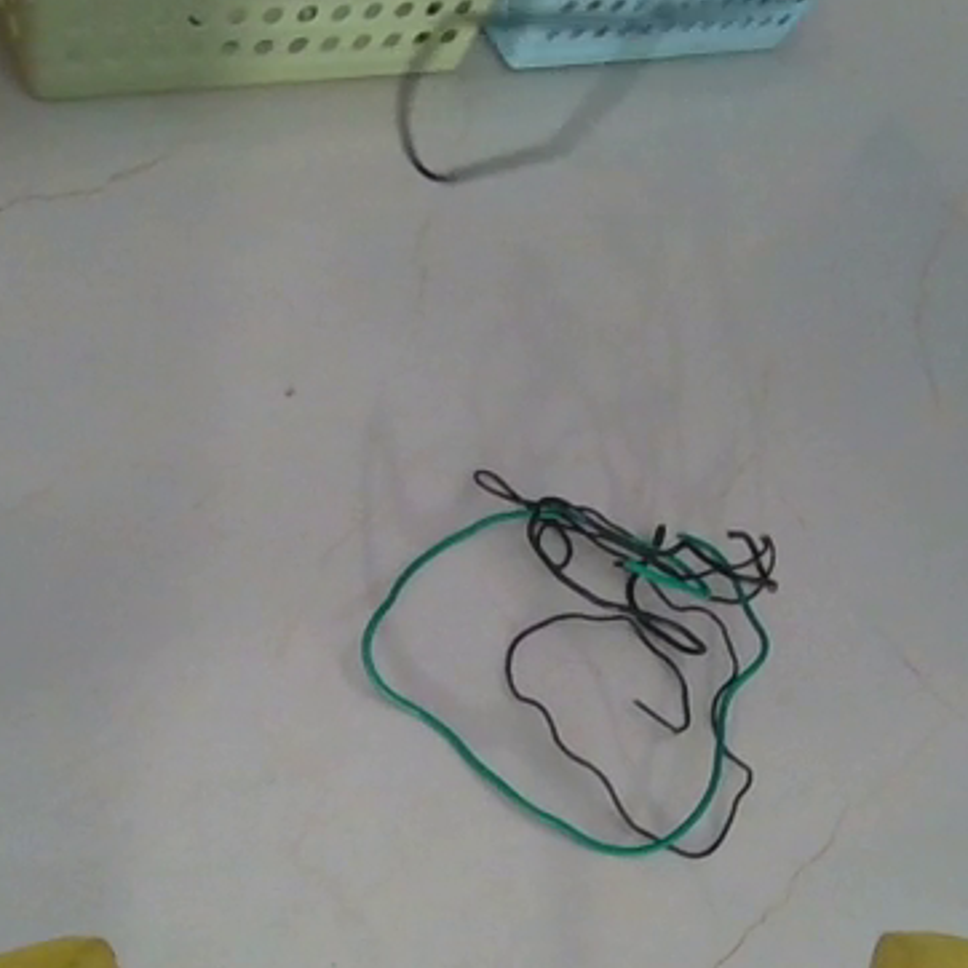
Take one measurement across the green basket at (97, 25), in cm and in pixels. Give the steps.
Actual size ≈ 19.1 cm
Edges: (1, 28), (474, 28)
Size in pixels = 474 − 1 = 473 px
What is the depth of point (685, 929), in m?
0.35
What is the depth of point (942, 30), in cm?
66.6
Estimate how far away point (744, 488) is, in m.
0.44
